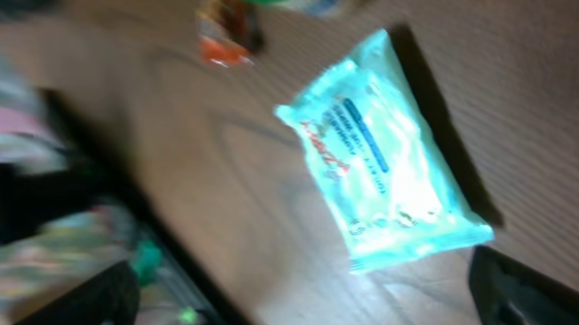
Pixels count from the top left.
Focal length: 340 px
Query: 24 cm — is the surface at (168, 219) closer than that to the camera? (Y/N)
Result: N
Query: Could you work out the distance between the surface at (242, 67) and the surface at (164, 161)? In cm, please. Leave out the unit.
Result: 16.2
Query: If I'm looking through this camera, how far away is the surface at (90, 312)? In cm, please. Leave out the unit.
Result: 7.6
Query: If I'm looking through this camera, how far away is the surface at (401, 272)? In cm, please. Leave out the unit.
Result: 22.4
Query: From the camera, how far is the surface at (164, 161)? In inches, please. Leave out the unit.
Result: 14.8
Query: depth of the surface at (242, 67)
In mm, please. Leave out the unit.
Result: 275
